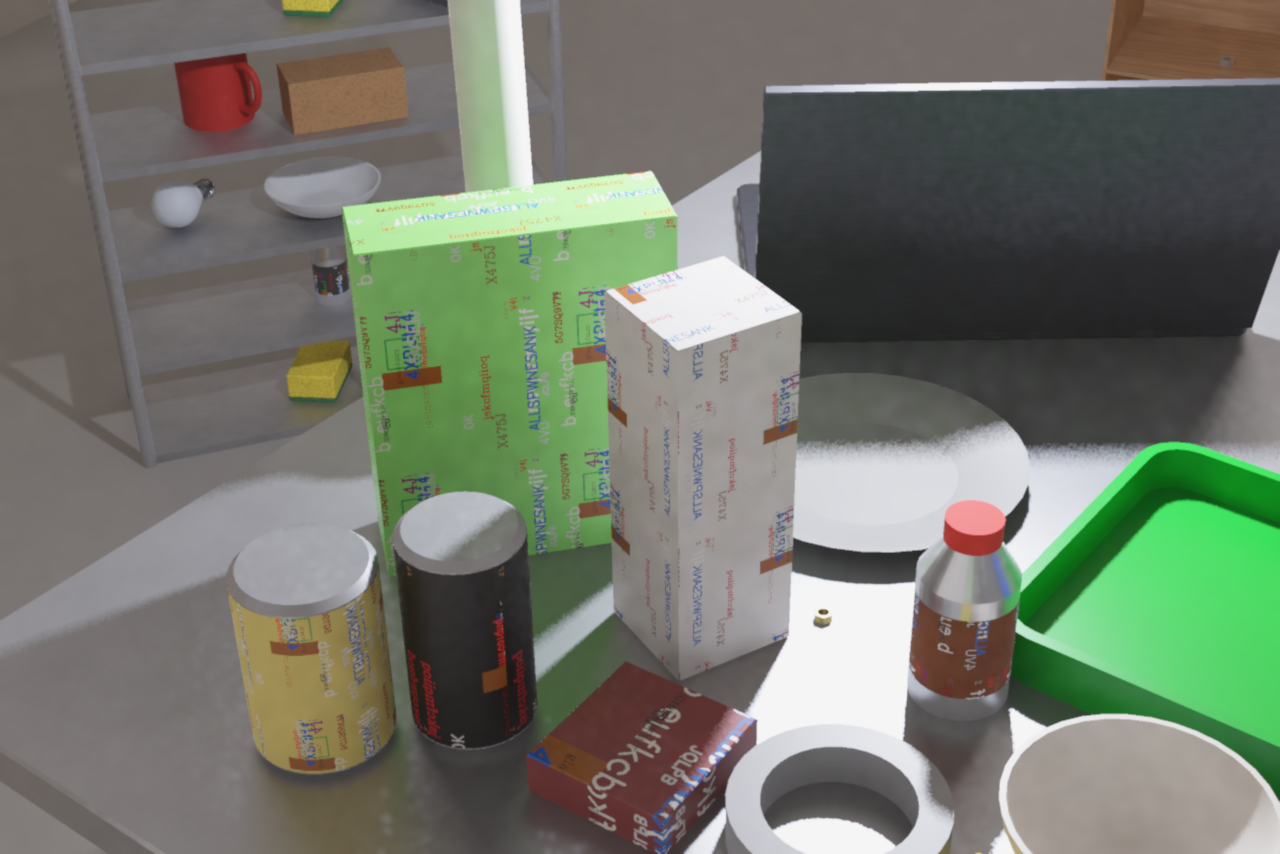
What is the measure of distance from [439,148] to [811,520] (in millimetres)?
2196

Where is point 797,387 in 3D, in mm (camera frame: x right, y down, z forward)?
(80, -20, 919)

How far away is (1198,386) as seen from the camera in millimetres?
1221

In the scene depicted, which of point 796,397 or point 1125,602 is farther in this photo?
point 1125,602

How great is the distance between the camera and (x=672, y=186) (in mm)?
3023

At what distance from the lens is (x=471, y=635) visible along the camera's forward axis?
2.921ft

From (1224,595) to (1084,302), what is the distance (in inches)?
11.24

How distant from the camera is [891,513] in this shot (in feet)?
3.603

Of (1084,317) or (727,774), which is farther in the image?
(1084,317)

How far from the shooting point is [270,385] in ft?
8.170

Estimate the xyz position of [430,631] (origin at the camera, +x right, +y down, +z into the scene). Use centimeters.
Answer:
(-10.3, 10.0, 89.3)

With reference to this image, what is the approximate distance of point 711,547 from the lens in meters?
0.942

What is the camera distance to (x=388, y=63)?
2.228 metres

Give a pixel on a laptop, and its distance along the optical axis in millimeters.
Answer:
(1017,208), 1181 millimeters

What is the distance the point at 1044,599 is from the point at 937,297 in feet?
0.943

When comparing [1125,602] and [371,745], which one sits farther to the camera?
[1125,602]

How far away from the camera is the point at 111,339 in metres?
2.626

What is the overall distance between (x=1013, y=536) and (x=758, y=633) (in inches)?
7.40

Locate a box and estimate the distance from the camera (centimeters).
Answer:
(641, 757), 89.4 centimeters
